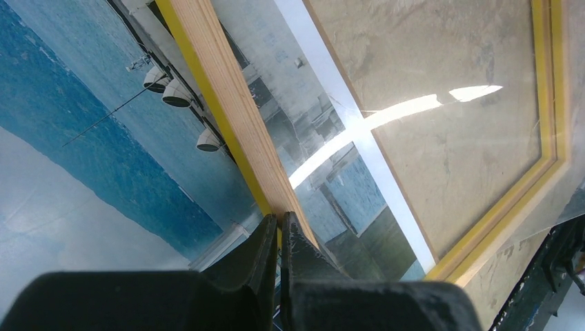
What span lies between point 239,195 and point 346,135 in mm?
77

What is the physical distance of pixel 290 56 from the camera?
16.0 cm

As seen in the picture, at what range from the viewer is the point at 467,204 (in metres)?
0.279

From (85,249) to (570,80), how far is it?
0.476 m

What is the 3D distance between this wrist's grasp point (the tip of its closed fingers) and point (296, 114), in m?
0.059

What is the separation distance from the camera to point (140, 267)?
0.139 m

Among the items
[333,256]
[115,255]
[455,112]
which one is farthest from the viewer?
[455,112]

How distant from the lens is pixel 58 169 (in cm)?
11.8

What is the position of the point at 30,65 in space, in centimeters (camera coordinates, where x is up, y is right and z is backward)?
(3.8, -9.9, -10.9)

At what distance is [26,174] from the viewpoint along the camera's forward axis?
0.371 feet

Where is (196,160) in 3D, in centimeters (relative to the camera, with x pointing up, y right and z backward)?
(0.4, -4.9, -14.4)

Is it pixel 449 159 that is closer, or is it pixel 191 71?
pixel 191 71

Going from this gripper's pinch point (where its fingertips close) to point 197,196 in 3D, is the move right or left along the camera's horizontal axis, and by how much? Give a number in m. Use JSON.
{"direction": "left", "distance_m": 0.042}

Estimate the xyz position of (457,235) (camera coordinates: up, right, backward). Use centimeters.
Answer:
(-6.3, 15.1, -27.8)

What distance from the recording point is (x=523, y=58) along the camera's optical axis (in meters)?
0.288

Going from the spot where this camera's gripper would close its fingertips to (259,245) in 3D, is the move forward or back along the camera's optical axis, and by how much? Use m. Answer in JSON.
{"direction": "back", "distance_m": 0.052}

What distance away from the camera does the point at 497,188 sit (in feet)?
0.995

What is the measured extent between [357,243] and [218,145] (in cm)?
11.9

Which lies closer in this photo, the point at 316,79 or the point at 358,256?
the point at 316,79

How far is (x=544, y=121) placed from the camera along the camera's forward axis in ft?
1.081

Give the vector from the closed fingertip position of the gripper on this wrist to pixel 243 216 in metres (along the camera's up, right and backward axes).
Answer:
(-0.001, -0.021, -0.013)

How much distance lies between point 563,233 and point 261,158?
1.538 feet

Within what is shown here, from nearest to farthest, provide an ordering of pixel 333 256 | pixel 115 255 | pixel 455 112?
pixel 115 255 → pixel 333 256 → pixel 455 112

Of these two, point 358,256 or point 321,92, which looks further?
point 358,256

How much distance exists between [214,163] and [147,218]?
40mm

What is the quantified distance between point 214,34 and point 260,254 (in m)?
0.092

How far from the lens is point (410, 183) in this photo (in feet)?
0.763
